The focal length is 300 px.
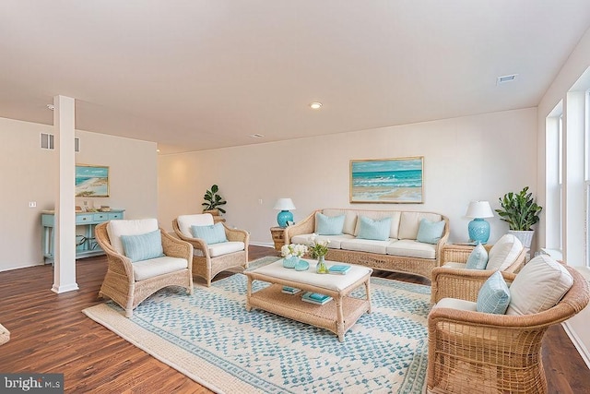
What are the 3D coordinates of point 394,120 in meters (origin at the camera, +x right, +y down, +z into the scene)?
(1.65, -1.28, 4.95)

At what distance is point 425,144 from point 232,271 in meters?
3.86

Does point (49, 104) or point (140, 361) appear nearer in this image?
point (140, 361)

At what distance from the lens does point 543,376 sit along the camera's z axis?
1601 mm

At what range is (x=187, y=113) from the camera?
175 inches

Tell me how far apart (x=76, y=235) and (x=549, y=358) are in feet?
22.3

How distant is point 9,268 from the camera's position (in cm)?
482

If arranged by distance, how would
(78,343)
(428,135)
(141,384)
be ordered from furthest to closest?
(428,135) > (78,343) > (141,384)

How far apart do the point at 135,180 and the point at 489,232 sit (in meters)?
6.94

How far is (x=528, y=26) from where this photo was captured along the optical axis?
219 cm

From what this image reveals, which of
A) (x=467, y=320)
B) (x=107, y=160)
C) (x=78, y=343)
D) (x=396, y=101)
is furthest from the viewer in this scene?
(x=107, y=160)

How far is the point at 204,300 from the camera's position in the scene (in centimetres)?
342

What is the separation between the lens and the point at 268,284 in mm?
3926

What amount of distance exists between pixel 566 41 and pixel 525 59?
0.33 metres

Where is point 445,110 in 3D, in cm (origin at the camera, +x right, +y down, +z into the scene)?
(222, -128, 438)

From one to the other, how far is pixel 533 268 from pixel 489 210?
8.90ft

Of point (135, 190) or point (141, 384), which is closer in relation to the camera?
point (141, 384)

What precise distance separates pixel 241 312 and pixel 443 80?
327 cm

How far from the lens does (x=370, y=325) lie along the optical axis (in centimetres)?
277

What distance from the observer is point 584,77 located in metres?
2.42

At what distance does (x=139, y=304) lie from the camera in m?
3.27

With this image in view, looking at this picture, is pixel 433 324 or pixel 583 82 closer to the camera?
pixel 433 324

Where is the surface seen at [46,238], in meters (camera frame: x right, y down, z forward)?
(-4.29, 0.72, 5.13)
